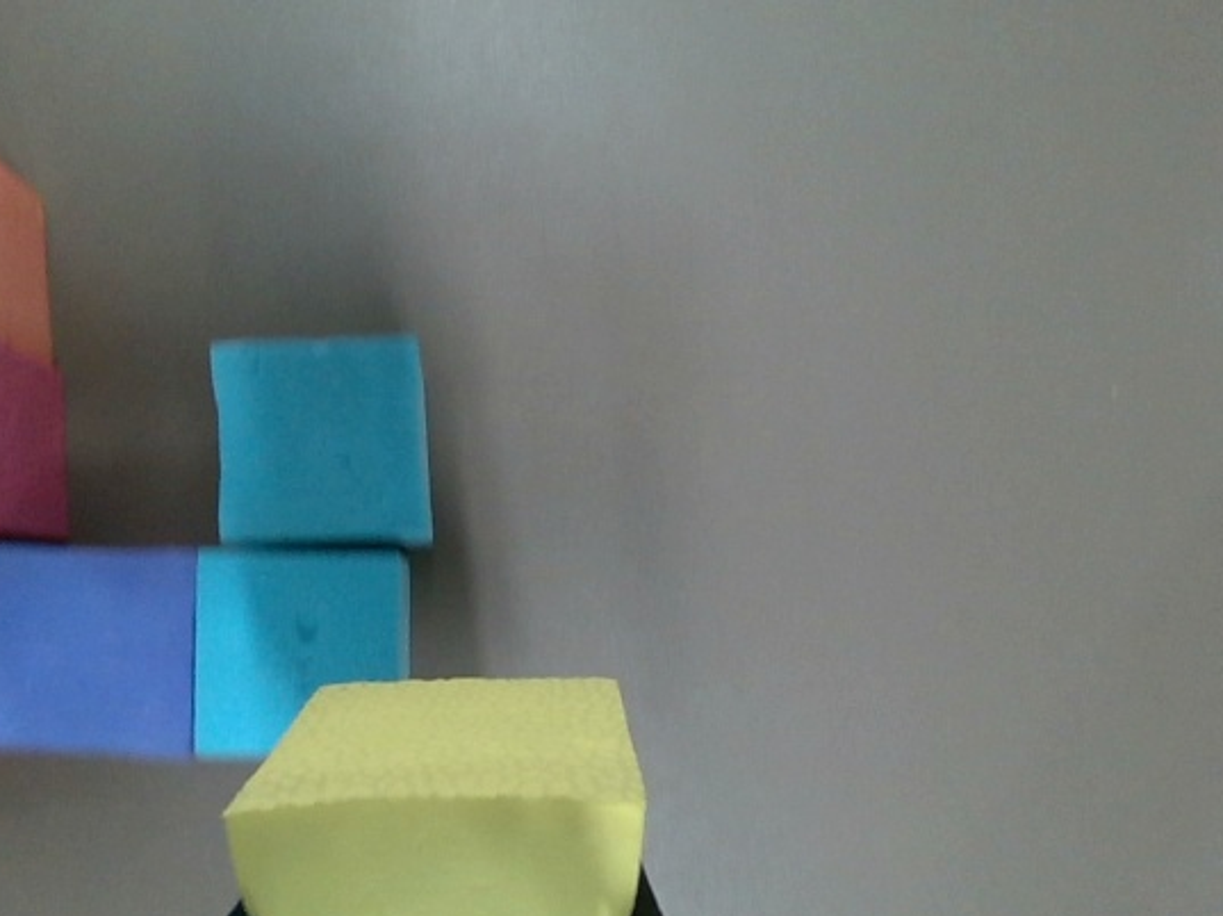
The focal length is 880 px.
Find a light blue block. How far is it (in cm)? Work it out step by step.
Pixel: (290, 620)
Opposite edges: (197, 653), (406, 653)
Size in the image = 406 - 197 = 209 px
True size ~ 5.8 cm
Distance from the camera = focal length * true size / size in the image = 880 * 5.8 / 209 = 24.4 cm
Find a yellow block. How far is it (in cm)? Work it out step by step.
Pixel: (436, 832)
Opposite edges: (240, 886), (634, 886)
Size in the image = 634 - 240 = 394 px
True size ~ 5.5 cm
Distance from the camera = focal length * true size / size in the image = 880 * 5.5 / 394 = 12.3 cm
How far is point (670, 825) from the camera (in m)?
0.318
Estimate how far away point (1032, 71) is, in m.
0.329
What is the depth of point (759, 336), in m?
0.322
